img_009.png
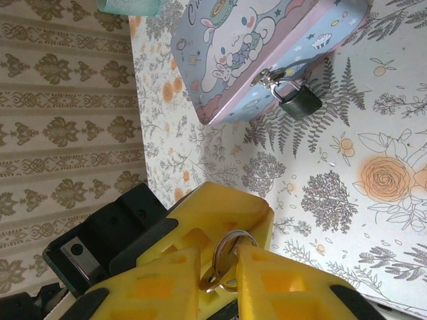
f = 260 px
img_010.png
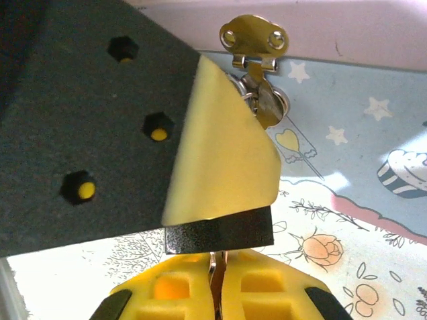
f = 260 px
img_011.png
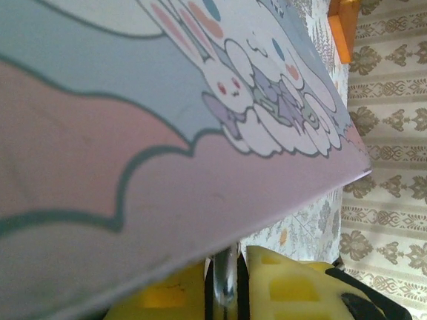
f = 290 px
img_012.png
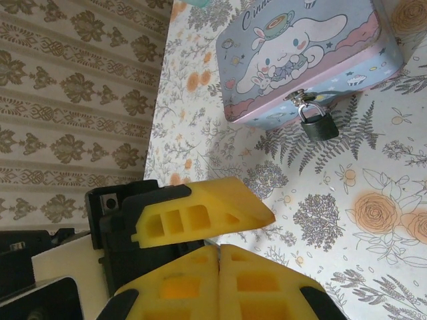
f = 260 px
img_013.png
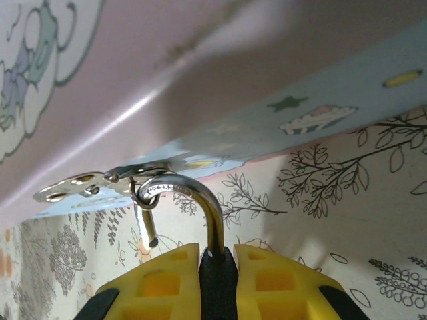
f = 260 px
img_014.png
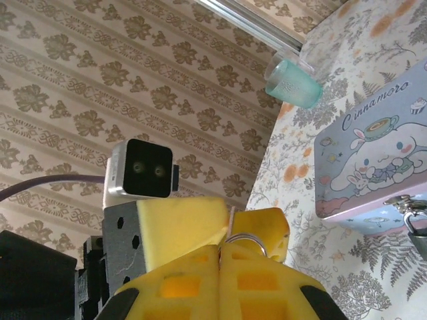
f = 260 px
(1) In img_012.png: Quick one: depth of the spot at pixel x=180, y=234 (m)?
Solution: 0.117
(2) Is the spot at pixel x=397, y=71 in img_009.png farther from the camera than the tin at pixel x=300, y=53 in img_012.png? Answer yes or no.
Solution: No
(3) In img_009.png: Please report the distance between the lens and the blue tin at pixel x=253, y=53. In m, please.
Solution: 0.221
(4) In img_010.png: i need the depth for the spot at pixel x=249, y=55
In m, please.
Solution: 0.085
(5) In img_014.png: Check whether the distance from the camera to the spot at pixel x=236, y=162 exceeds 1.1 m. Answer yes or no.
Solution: No
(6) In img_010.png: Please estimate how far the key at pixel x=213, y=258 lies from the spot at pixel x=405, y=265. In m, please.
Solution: 0.096
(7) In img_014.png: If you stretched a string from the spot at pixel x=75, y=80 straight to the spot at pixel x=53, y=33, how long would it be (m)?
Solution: 0.123
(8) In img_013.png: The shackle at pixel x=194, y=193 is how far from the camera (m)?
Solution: 0.070
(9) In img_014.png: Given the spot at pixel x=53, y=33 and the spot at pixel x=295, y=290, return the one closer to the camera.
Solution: spot at pixel x=295, y=290
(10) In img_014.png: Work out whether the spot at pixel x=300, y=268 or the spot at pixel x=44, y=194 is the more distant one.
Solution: spot at pixel x=44, y=194
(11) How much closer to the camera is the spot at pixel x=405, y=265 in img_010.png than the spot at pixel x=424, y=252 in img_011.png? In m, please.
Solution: 0.441
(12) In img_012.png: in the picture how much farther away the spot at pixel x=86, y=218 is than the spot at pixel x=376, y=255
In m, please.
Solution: 0.395
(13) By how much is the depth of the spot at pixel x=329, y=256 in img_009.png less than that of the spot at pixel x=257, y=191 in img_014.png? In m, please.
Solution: 0.358
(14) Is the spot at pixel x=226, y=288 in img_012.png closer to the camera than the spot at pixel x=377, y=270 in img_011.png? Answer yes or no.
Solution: Yes
